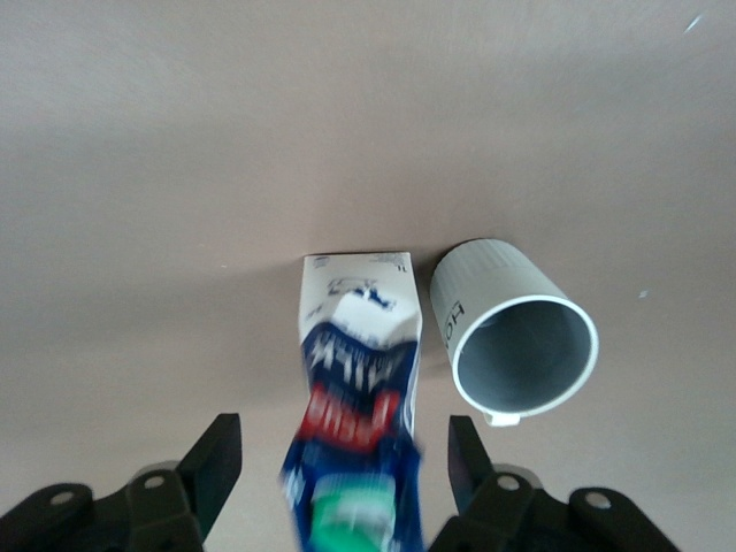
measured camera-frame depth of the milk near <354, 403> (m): 0.172
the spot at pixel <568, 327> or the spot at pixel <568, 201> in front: spot at pixel <568, 327>
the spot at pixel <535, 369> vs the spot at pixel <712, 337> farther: spot at pixel <712, 337>
